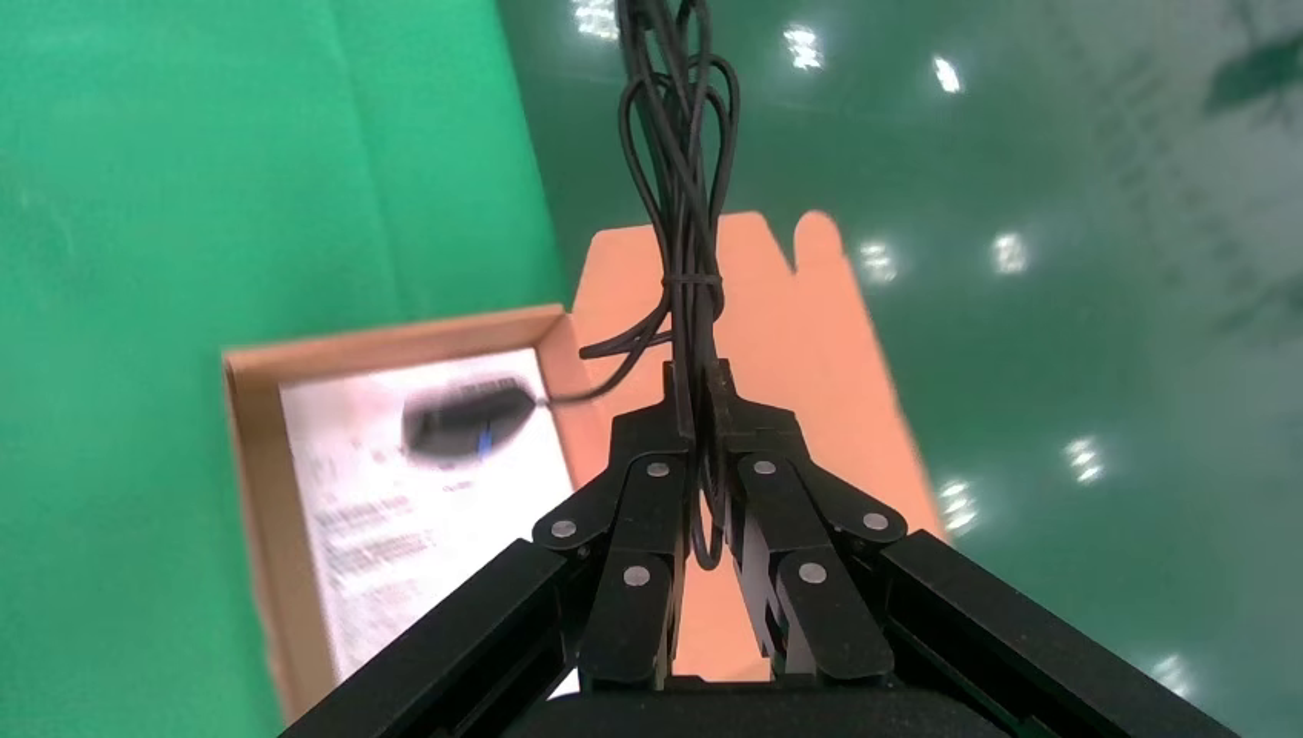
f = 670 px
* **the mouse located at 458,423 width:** 1.6 in
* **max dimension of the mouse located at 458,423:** 2.9 in
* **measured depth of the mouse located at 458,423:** 14.8 in
